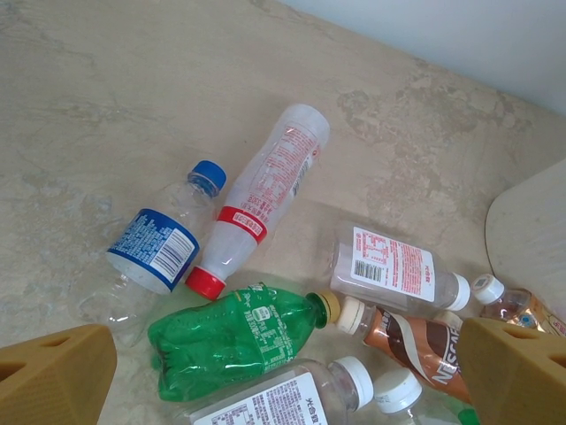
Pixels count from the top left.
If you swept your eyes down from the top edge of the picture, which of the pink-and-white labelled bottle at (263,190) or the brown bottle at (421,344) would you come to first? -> the pink-and-white labelled bottle
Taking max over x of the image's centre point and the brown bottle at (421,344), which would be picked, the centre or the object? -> the object
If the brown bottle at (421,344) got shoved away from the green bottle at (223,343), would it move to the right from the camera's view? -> yes
